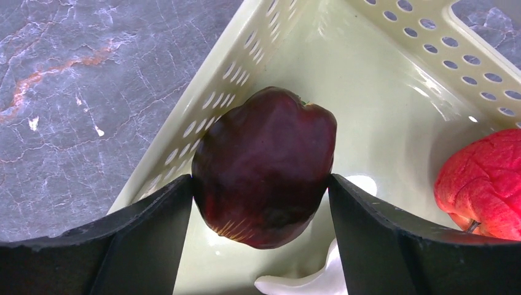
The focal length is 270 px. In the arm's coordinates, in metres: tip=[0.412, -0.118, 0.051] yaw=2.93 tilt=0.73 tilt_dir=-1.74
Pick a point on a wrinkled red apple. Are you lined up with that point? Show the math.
Wrinkled red apple: at (263, 162)
Spot straight below the gripper: (261, 181)
Gap right in the image ≈ 0.003 m
Gap up in the image ≈ 0.017 m
Image right, in the arm's axes = (cos(yaw), sin(yaw)) = (cos(2.93), sin(2.93)) = (-0.978, 0.210)
Image up, in the arm's axes = (-sin(yaw), cos(yaw)) = (-0.210, -0.978)
Move = gap right × image right + gap up × image up = 0.003 × (-0.978, 0.210) + 0.017 × (-0.210, -0.978) = (-0.007, -0.016) m
Target = tip + move = (0.412, -0.118) + (-0.007, -0.016) = (0.405, -0.134) m
Distance to move = √((-0.007)² + (-0.016)²) = 0.017 m
Lined up (within 0.02 m)? 0.017 < 0.02, so yes
